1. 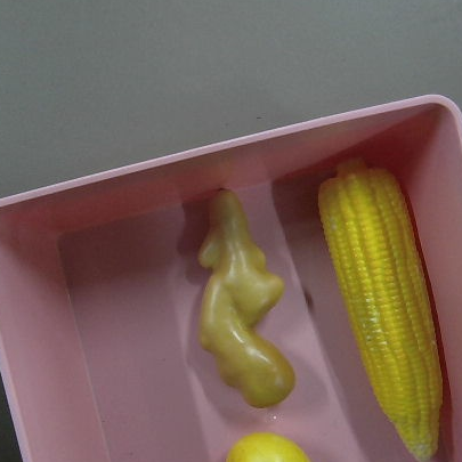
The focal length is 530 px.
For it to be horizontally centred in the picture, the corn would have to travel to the left.
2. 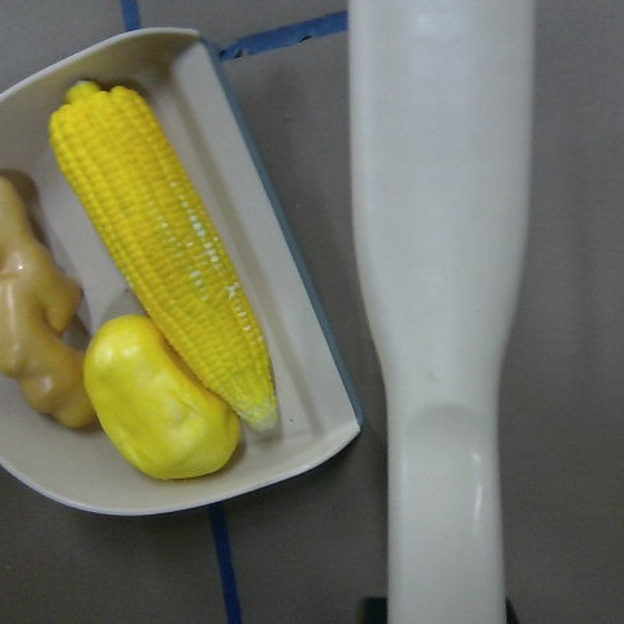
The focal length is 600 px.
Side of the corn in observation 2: left.
